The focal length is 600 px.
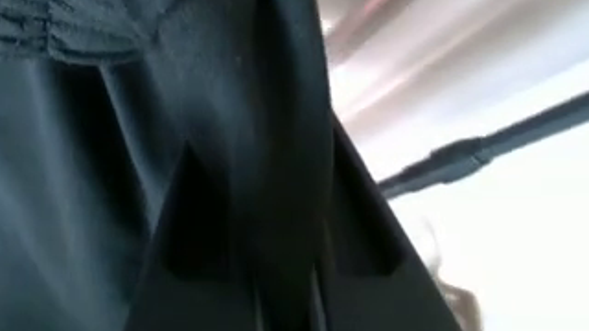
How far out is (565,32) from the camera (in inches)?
26.17

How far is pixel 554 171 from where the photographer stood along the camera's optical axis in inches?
32.95

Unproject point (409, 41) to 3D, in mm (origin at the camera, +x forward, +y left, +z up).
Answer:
(838, -157, 174)

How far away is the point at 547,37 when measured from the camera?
2.255ft

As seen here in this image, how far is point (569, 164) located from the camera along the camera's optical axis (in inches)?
32.13

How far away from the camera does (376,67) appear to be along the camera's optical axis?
915mm

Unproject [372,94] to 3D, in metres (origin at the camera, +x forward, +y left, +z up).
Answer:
(0.999, -0.125, 0.119)

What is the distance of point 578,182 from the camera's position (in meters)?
0.804

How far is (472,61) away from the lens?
2.628 feet

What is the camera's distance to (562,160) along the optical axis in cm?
82.4

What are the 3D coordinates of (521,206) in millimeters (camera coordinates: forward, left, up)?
(888, -316, -56)

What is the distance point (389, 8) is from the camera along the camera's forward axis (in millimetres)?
827
